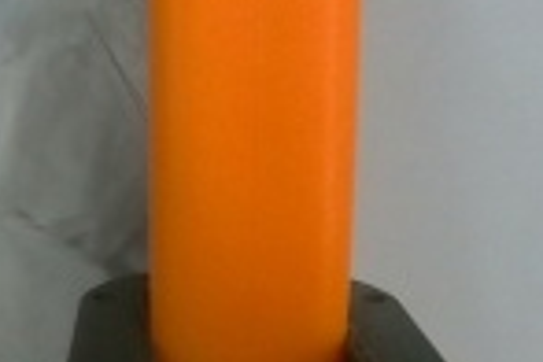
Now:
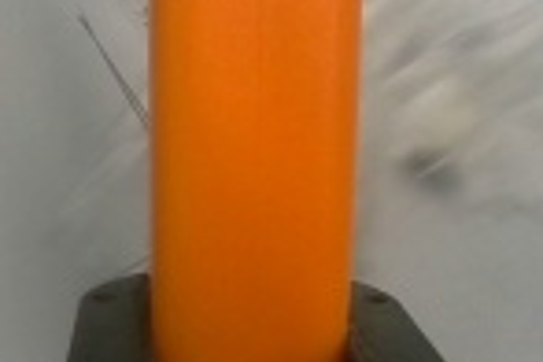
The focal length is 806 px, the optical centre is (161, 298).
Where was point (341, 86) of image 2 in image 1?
moved
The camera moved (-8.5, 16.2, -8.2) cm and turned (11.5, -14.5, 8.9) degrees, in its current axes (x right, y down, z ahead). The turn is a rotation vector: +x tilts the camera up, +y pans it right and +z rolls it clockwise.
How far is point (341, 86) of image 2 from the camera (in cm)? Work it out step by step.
Same point in image 1: it moved, so can't triangulate
Estimated depth ≈ 8.3 cm
